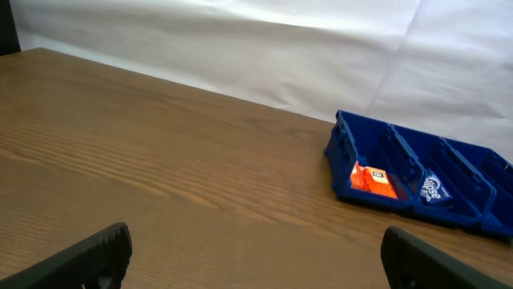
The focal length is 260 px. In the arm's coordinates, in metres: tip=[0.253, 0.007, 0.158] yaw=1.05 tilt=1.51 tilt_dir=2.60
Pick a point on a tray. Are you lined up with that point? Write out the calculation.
Tray: at (345, 152)
Where the gripper would land, going straight down: below the picture
Offset right in the picture ≈ 0.150 m
Offset up in the picture ≈ 0.271 m
Picture right, in the arm's axes = (cos(yaw), sin(yaw)) = (cos(1.05), sin(1.05)) = (0.498, 0.867)
Picture up, in the arm's axes = (-sin(yaw), cos(yaw)) = (-0.867, 0.498)
Move = offset right × picture right + offset up × picture up = 0.150 × (0.498, 0.867) + 0.271 × (-0.867, 0.498) = (-0.160, 0.265) m
Target = tip + move = (0.253, 0.007) + (-0.160, 0.265) = (0.093, 0.272) m
Length of the move = √((-0.160)² + 0.265²) = 0.310 m
Lined up (within 0.02 m)? 0.310 ≥ 0.02, so no
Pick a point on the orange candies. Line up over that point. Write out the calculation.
Orange candies: at (373, 181)
Where the gripper would land, going straight down: below the picture
Offset right in the picture ≈ 0.199 m
Offset up in the picture ≈ 0.249 m
Picture right, in the arm's axes = (cos(yaw), sin(yaw)) = (cos(1.05), sin(1.05)) = (0.498, 0.867)
Picture up, in the arm's axes = (-sin(yaw), cos(yaw)) = (-0.867, 0.498)
Move = offset right × picture right + offset up × picture up = 0.199 × (0.498, 0.867) + 0.249 × (-0.867, 0.498) = (-0.117, 0.297) m
Target = tip + move = (0.253, 0.007) + (-0.117, 0.297) = (0.136, 0.304) m
Length of the move = √((-0.117)² + 0.297²) = 0.319 m
Already lined up (within 0.02 m)? 0.319 ≥ 0.02, so no
